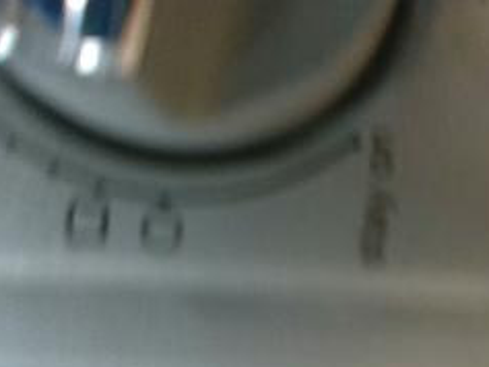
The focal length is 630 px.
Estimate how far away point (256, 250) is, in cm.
5.4
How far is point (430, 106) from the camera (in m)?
0.055
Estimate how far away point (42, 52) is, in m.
0.046
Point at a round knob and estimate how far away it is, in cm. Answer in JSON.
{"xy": [190, 77], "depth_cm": 4.4}
